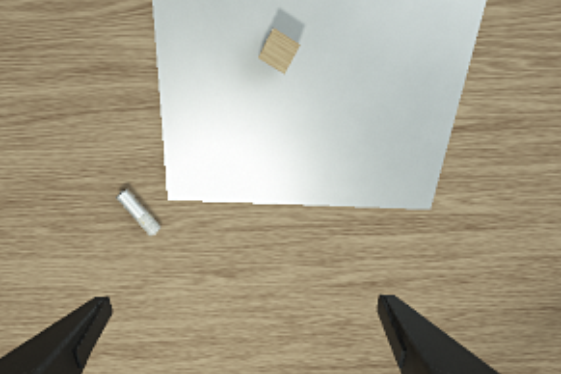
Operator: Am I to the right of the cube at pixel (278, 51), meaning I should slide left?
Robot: No.
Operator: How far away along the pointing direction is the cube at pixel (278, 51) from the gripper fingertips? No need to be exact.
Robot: The cube at pixel (278, 51): 0.22 m.
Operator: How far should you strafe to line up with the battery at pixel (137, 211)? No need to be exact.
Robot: Approximately 0.12 m left.
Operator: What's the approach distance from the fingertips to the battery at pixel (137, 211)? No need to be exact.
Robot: Close to 0.23 m.
